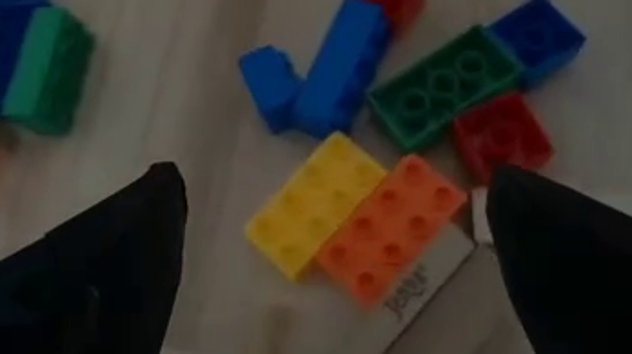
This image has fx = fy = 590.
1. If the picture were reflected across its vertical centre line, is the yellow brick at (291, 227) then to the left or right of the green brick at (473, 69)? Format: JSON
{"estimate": "right"}
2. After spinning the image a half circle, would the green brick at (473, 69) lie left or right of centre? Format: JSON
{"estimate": "left"}
